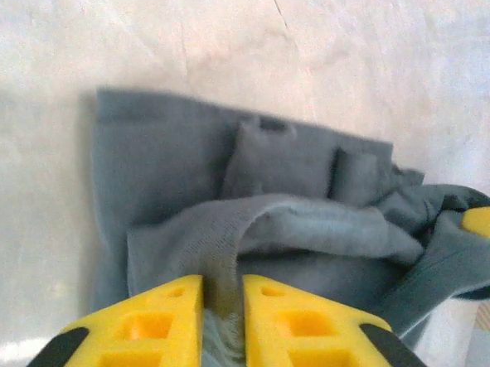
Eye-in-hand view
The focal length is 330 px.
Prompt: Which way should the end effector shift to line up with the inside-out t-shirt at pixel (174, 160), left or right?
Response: My answer: left.

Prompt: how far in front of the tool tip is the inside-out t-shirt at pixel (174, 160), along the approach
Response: Estimated 53mm.

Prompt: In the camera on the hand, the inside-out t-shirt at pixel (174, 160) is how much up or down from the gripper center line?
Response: Go 17mm up.

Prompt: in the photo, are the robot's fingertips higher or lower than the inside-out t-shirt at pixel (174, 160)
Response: In the photo, the robot's fingertips appear lower than the inside-out t-shirt at pixel (174, 160).

